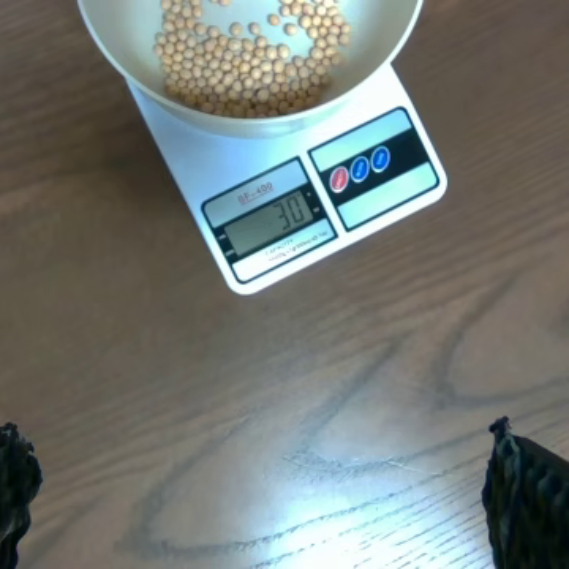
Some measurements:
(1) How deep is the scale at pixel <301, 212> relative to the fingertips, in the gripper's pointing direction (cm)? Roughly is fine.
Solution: 23 cm.
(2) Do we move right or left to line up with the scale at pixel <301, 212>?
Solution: Right.
